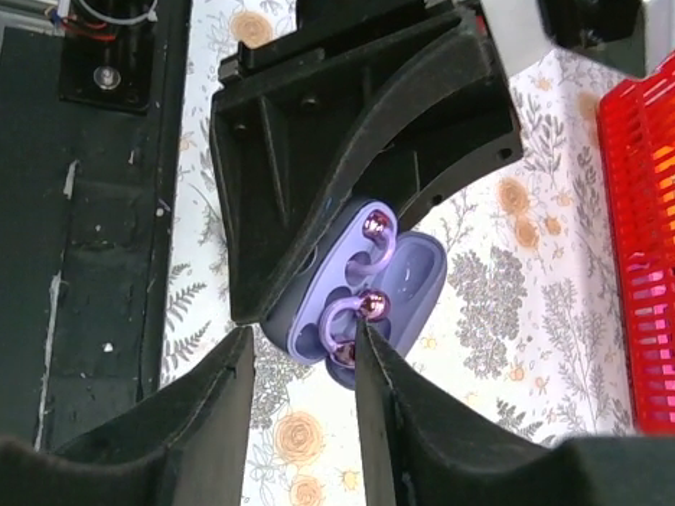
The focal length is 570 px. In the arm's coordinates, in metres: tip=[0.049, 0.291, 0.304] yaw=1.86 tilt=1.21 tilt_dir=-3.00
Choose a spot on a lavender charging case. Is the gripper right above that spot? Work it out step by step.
Lavender charging case: pixel (413, 278)
Going straight down, the gripper lands at: (165, 405)
Error right in the image ≈ 0.053 m
Error up in the image ≈ 0.030 m
Image right, in the arm's axes = (cos(yaw), sin(yaw)) = (cos(1.86), sin(1.86)) = (-0.285, 0.958)
Image up, in the arm's axes = (-sin(yaw), cos(yaw)) = (-0.958, -0.285)
Move = error right × image right + error up × image up = 0.053 × (-0.285, 0.958) + 0.030 × (-0.958, -0.285) = (-0.044, 0.042) m
Goal = tip + move = (0.049, 0.291) + (-0.044, 0.042) = (0.005, 0.333) m
Distance to move = √((-0.044)² + 0.042²) = 0.061 m
Lined up (within 0.02 m)? 0.061 ≥ 0.02, so no
